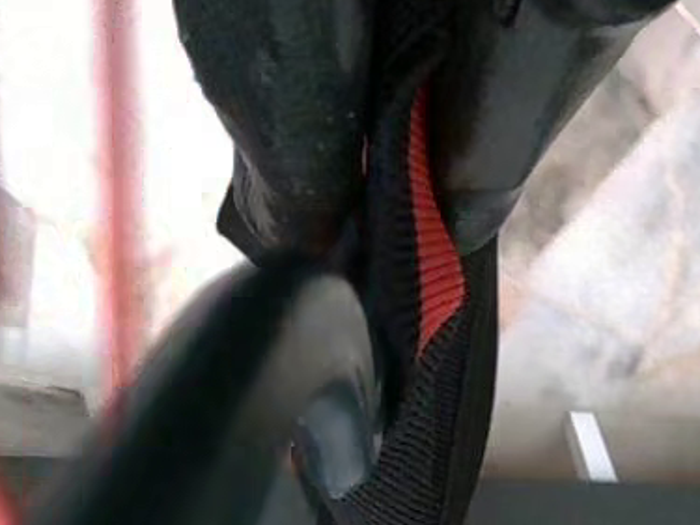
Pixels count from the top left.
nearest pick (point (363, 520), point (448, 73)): point (448, 73)
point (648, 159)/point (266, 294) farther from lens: point (648, 159)
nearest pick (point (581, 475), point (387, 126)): point (387, 126)
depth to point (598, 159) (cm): 85.0
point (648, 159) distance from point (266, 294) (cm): 87.0
